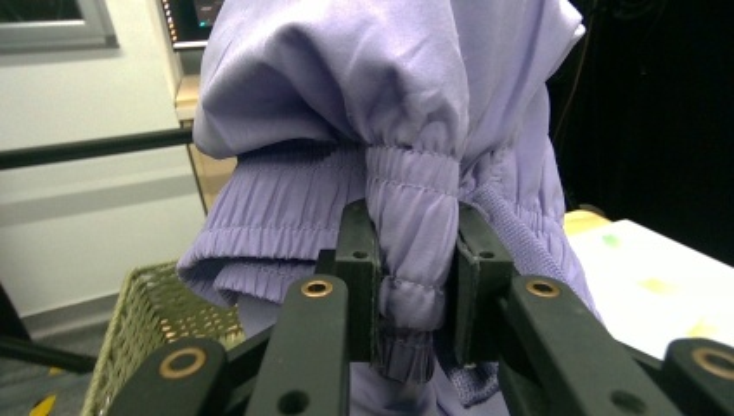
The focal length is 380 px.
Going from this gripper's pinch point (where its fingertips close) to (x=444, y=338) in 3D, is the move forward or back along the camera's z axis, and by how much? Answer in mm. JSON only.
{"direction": "back", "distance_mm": 24}

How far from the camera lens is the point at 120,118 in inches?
49.83

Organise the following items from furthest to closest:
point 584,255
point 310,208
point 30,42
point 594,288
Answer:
point 30,42
point 584,255
point 594,288
point 310,208

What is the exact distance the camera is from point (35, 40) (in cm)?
110.9

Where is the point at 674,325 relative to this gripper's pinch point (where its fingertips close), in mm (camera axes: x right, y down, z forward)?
(352, 130, 326)

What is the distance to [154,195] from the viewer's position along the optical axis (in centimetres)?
129.5

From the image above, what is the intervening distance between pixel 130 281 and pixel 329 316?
0.38 meters

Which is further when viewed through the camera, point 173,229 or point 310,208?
point 173,229

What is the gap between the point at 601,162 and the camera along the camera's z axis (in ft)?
4.65

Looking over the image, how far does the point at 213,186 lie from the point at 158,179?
178mm

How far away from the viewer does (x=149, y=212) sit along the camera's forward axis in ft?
4.31

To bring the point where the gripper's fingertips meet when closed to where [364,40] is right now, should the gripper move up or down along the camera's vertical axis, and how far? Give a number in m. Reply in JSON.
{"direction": "up", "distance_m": 0.042}

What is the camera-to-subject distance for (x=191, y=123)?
1.27 meters

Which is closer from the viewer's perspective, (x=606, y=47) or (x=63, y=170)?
(x=63, y=170)

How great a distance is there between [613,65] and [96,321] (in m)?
2.09

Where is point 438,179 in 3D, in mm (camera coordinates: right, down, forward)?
(16, -6, 83)

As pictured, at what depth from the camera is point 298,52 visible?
85 millimetres

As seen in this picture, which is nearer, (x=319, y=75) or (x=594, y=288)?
(x=319, y=75)

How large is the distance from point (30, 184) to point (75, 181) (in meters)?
0.11

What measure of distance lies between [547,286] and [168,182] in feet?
4.68

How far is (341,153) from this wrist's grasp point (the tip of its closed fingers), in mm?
30

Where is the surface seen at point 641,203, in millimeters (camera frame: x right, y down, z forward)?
(955, -16, 1300)

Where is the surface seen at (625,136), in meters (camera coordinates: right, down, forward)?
(0.907, -0.254, 1.310)

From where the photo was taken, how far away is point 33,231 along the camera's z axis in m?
1.21

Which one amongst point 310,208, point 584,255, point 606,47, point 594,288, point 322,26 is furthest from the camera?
point 606,47

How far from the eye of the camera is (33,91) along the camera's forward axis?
1.16 meters

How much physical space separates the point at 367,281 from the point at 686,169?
1446 mm
